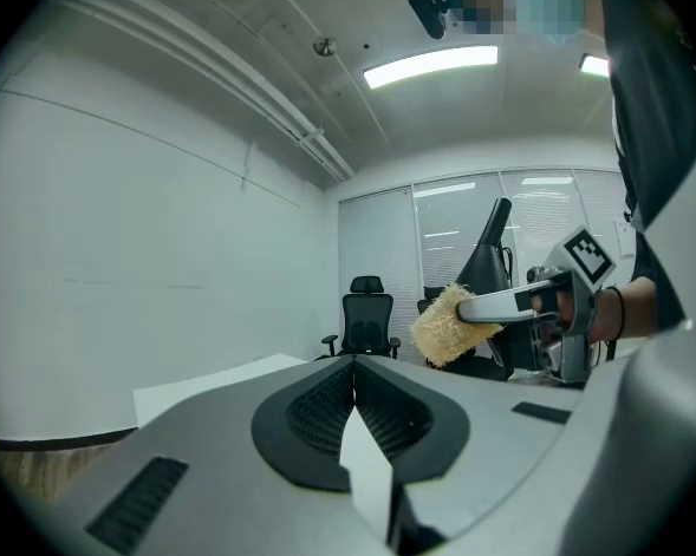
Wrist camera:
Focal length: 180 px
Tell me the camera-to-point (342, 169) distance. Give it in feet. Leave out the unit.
7.8
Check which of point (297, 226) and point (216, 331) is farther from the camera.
point (297, 226)
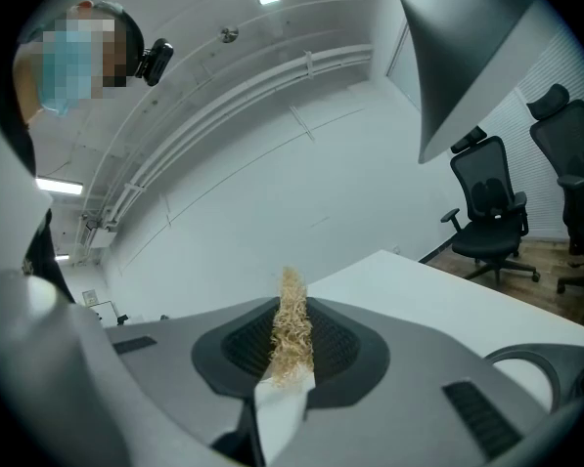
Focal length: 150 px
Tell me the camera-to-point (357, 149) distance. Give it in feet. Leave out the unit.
5.0
